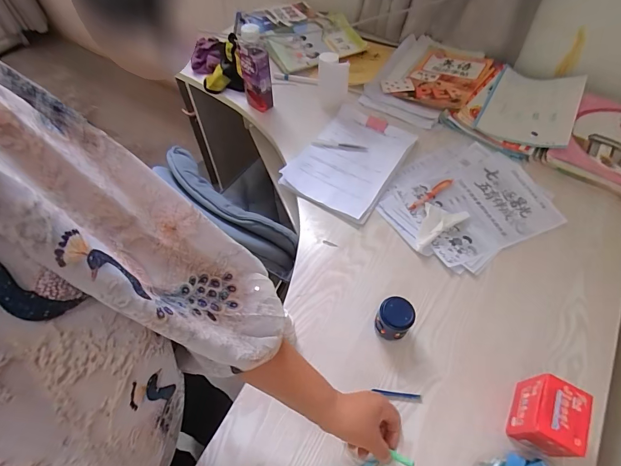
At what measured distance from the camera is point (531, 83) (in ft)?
3.126

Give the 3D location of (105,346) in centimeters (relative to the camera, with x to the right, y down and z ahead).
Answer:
(-14.2, 7.9, 24.4)

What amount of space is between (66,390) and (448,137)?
88.4 cm

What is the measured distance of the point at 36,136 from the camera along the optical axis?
20.8cm

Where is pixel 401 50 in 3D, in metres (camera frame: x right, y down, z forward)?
(0.276, -0.553, 1.065)

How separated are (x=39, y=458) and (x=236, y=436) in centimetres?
37.0

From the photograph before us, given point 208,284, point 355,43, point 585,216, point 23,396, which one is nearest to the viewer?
point 23,396

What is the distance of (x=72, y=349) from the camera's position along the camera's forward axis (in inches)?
8.76

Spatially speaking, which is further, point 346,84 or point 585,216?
point 346,84

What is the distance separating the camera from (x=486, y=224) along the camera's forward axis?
734 mm

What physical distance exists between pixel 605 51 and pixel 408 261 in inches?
31.13

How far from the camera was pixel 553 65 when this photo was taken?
97.6cm

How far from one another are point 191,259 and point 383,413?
0.314 metres

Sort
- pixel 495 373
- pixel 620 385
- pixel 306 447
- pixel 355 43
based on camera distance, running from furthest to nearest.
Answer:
pixel 355 43, pixel 620 385, pixel 495 373, pixel 306 447

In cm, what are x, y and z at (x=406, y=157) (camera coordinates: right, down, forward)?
(22.9, -18.0, 83.8)

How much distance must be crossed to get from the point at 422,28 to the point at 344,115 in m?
0.390

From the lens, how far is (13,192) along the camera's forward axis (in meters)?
0.173

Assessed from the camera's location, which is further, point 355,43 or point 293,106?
point 355,43

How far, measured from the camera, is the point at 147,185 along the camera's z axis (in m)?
0.297

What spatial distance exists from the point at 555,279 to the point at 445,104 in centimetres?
49.5

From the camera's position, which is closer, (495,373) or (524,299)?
(495,373)

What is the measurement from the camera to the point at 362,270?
2.222ft

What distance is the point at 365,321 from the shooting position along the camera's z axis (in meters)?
0.618
